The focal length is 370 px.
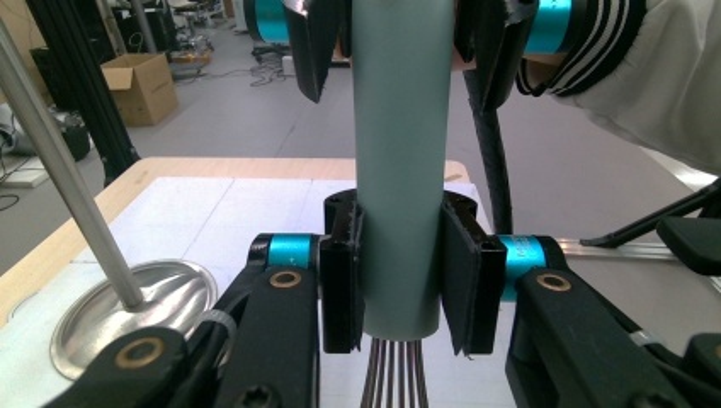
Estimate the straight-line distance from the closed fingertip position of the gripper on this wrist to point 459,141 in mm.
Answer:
2097

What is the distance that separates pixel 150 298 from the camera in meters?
0.378

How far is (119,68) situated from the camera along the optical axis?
2148 millimetres

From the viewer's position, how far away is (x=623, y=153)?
6.609 ft

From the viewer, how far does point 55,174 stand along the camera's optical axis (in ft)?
0.883

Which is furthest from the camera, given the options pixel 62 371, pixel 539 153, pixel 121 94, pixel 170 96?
pixel 170 96

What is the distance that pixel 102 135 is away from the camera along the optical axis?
1220mm

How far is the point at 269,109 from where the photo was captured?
2.569 meters

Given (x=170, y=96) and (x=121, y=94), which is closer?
(x=121, y=94)

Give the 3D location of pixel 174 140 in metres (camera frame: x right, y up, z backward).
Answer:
(-1.107, 0.379, -2.185)

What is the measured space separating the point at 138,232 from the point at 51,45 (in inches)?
38.20

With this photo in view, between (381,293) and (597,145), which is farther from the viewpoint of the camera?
(597,145)

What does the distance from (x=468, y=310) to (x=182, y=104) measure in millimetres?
3012

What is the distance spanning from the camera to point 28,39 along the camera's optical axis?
241.4 cm

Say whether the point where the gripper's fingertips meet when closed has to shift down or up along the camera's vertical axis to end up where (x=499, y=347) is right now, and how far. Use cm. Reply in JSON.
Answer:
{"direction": "down", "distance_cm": 12.3}

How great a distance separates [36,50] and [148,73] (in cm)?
83.4

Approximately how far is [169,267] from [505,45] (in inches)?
16.67

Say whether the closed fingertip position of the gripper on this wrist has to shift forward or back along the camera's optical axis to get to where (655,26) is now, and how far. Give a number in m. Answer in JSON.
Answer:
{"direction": "forward", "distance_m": 0.108}

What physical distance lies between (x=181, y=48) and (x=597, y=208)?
376.6cm

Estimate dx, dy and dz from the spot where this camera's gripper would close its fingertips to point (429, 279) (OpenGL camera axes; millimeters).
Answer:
(7, -11, 25)

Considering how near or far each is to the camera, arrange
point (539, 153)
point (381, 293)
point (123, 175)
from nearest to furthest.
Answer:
point (381, 293), point (123, 175), point (539, 153)

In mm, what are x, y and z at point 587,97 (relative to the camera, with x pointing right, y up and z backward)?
(161, 75, -259)

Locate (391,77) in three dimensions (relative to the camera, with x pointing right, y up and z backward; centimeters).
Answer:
(0.7, 2.7, -7.9)

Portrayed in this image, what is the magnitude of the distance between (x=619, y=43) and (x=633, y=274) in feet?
4.657

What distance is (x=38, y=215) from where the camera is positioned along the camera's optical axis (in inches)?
63.20

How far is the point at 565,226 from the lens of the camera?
1501 mm

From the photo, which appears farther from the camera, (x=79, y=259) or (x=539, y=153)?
(x=539, y=153)
